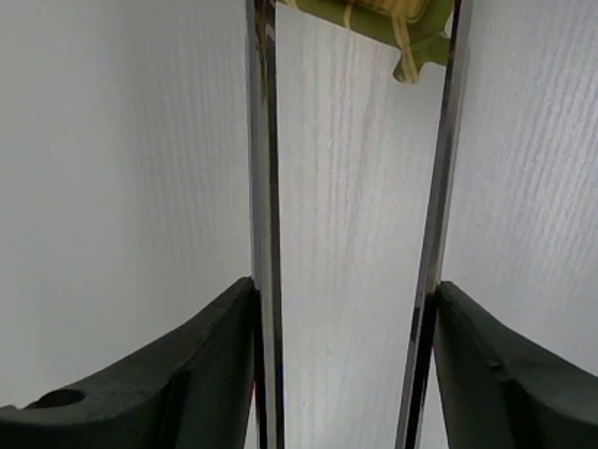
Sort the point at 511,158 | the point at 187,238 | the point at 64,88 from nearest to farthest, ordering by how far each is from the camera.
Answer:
the point at 511,158
the point at 64,88
the point at 187,238

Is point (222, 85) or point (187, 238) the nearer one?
point (222, 85)

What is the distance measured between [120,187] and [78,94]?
4.5cm

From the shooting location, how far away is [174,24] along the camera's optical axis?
0.227 metres

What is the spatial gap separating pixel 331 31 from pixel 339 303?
0.124m

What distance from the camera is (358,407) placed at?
0.297 metres

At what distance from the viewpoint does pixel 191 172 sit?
0.258m

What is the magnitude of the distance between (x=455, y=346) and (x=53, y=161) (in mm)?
226

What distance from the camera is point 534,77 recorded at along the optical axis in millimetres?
197

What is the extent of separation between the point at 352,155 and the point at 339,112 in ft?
0.060

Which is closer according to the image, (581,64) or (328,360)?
(581,64)

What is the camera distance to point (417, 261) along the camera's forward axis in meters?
0.246

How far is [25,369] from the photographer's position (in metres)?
0.358

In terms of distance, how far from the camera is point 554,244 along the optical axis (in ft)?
0.736

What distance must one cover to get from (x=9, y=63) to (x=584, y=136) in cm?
24.0

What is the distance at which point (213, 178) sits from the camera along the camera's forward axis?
10.08 inches

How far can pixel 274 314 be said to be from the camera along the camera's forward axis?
0.280 meters

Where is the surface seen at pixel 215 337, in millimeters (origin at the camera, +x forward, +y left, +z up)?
(104, 15, -20)

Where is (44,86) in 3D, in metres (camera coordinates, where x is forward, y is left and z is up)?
(0.258, 0.110, 0.060)

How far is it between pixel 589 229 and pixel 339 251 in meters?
0.106

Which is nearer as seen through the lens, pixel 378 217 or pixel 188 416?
pixel 188 416

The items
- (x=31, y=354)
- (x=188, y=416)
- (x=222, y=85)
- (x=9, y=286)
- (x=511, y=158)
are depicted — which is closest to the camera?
(x=188, y=416)

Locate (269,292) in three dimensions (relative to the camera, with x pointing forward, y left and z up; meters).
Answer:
(0.277, 0.014, -0.033)
